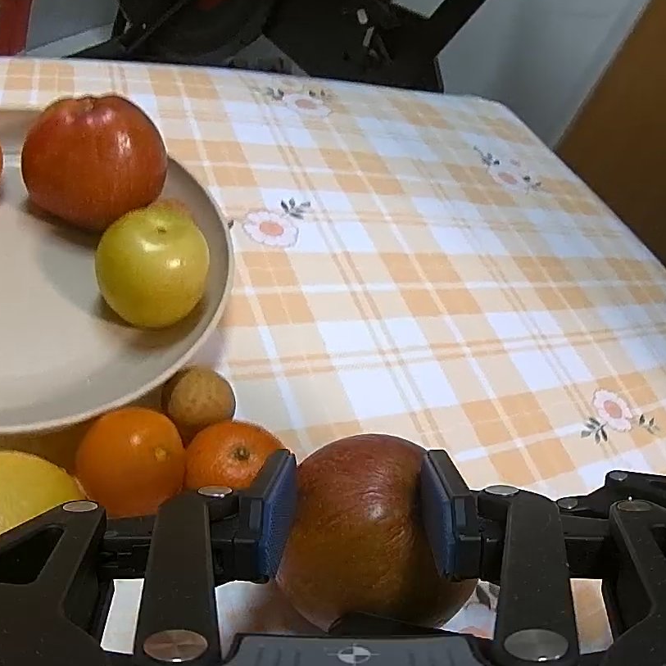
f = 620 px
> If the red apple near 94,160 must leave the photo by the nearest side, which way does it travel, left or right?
Left
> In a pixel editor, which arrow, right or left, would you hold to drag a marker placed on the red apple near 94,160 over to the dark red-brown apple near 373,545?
Right
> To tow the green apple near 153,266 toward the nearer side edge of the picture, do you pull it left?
Yes
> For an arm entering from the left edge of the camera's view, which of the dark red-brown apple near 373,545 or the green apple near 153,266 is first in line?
The green apple
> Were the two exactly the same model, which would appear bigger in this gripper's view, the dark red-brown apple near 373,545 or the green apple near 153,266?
The dark red-brown apple
